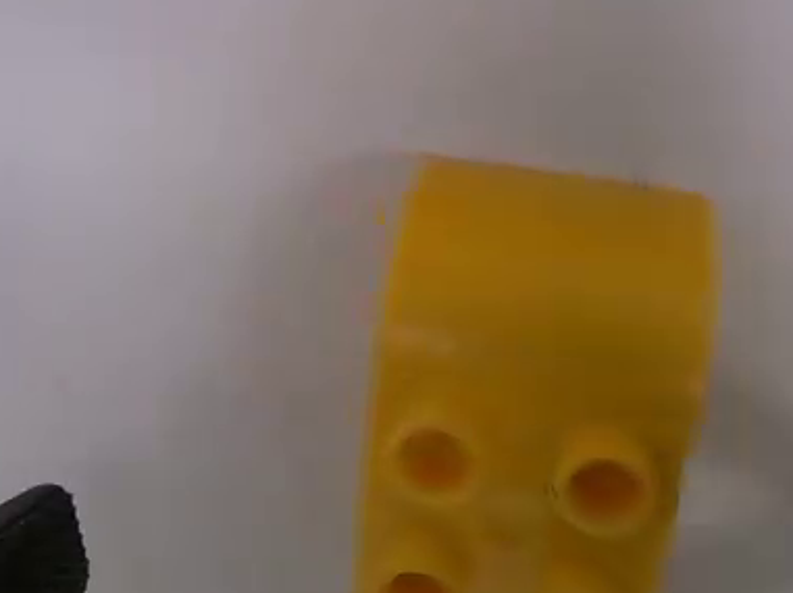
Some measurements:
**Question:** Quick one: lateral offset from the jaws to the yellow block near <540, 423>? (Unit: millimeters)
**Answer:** 6 millimetres to the right

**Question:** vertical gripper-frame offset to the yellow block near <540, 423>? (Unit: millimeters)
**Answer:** 24 millimetres up

